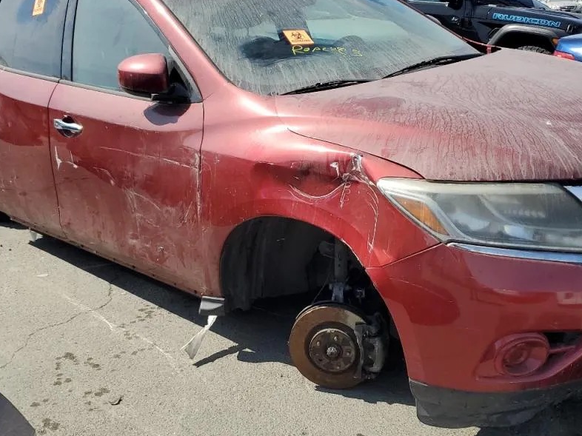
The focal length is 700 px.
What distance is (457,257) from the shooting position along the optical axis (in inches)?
84.6

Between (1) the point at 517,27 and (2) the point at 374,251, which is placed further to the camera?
(1) the point at 517,27

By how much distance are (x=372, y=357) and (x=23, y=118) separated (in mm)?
2239

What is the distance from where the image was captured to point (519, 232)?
2146 mm

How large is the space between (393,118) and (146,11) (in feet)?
4.53

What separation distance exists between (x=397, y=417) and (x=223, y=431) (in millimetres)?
675

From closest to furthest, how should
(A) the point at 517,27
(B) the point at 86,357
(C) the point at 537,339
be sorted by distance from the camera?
(C) the point at 537,339, (B) the point at 86,357, (A) the point at 517,27

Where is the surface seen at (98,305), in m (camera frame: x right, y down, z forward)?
(-1.03, 0.47, 3.78)

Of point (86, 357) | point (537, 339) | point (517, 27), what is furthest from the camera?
point (517, 27)

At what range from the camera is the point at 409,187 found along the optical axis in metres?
2.23

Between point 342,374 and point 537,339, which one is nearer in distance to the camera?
point 537,339

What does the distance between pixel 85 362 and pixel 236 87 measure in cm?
145

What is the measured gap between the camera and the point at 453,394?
7.61 feet

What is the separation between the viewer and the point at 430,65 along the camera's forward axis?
3261mm

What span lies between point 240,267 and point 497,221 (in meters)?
1.20

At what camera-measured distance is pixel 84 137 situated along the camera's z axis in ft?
10.9

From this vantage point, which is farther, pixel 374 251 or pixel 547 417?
pixel 547 417

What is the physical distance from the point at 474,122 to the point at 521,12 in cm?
748

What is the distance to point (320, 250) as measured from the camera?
2863mm

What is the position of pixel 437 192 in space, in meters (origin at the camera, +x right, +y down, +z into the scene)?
(0.46, -0.08, 2.19)

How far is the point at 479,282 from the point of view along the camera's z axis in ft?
7.00

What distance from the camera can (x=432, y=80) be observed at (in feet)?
9.61

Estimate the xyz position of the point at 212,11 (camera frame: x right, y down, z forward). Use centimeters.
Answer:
(-36, -95, 317)
